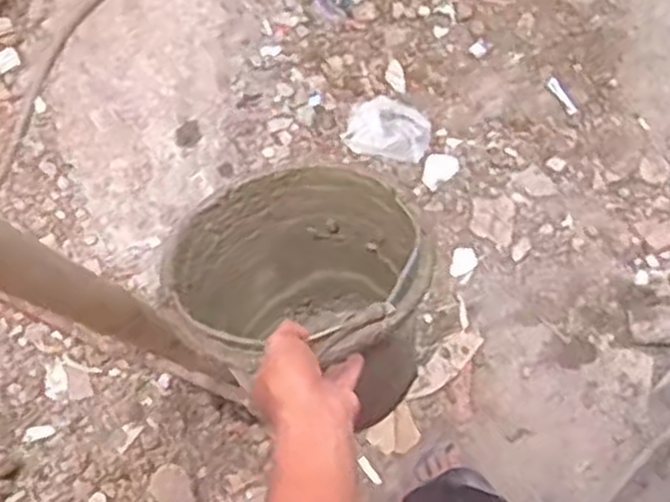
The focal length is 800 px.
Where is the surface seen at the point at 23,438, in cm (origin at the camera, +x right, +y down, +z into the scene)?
(-60.0, 36.3, 157.5)

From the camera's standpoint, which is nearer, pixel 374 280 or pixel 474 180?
pixel 374 280

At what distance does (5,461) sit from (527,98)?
1315 mm

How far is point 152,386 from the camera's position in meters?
1.59

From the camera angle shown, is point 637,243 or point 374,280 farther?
point 637,243

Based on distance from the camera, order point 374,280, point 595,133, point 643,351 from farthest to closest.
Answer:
point 595,133 → point 643,351 → point 374,280

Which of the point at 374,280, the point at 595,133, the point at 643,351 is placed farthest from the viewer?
the point at 595,133

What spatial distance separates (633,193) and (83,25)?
4.267 ft

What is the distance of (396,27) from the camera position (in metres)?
1.87

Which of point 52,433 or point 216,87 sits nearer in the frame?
point 52,433

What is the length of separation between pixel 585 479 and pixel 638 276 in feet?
1.43

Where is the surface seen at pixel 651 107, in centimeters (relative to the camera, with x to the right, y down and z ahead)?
(68.3, -31.1, 168.6)

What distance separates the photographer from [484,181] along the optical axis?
1710 millimetres

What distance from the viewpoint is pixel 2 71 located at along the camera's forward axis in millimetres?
1901

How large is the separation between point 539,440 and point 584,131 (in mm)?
683

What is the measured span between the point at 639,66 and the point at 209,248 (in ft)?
3.93

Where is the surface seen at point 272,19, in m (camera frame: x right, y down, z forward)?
(-0.147, -0.552, 1.909)

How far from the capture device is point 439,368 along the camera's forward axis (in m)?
1.56

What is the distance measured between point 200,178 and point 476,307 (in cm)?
65.0

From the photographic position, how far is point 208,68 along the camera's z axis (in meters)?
1.83

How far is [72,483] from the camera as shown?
1509 mm

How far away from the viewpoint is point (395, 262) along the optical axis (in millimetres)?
936

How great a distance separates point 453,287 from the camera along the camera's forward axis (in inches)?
64.57
